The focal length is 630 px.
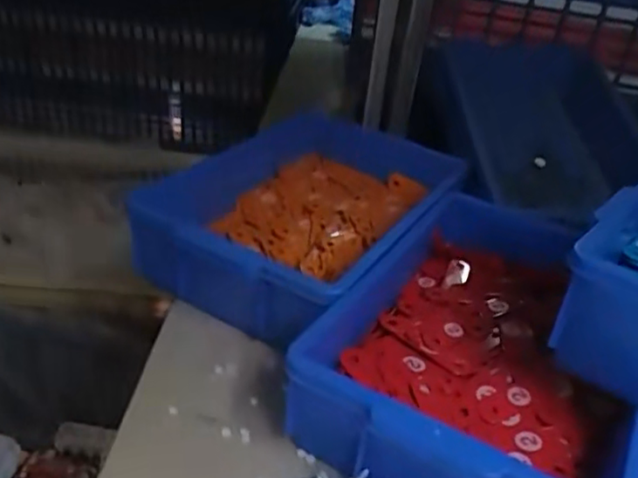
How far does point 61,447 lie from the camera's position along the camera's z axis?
3.480 feet

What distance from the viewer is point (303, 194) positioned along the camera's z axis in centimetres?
77.2

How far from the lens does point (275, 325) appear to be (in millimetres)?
575

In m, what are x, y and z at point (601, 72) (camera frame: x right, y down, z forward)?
(0.526, -0.309, 1.165)

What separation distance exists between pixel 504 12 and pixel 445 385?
2.890 feet

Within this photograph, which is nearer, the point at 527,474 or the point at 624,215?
the point at 527,474

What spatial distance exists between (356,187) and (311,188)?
0.06m

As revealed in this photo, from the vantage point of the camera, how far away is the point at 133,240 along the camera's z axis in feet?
1.98

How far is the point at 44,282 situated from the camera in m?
1.05

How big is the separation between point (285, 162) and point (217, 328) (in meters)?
0.27

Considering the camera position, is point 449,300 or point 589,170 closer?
point 449,300

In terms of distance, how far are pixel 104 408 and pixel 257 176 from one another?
0.51 meters

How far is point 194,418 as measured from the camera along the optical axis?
1.681ft

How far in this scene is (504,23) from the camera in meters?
1.17

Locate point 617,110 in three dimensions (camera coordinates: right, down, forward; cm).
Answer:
(56.7, -24.5, 119.0)

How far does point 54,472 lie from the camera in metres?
0.96

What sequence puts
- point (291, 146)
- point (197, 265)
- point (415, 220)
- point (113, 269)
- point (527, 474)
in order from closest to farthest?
1. point (527, 474)
2. point (197, 265)
3. point (415, 220)
4. point (291, 146)
5. point (113, 269)

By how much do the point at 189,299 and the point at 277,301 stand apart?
111mm

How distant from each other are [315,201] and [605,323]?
0.40m

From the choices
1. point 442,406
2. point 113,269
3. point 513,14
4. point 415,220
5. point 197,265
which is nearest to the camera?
point 442,406

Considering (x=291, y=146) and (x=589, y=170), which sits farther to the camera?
(x=589, y=170)

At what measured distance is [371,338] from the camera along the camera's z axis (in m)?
0.55

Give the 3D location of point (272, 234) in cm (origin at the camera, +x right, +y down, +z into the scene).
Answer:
(-5.1, -0.5, 69.2)
